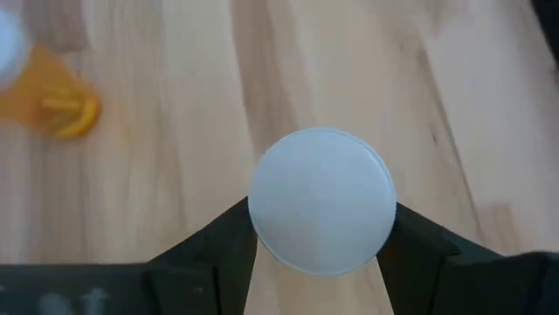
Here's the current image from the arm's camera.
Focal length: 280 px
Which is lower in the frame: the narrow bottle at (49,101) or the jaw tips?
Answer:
the jaw tips
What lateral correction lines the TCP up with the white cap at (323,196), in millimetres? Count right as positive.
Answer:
2
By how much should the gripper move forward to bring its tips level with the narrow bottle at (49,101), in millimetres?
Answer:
40
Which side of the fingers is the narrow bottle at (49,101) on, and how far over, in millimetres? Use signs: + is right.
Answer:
-123
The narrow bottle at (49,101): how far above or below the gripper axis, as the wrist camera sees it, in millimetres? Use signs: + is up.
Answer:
34
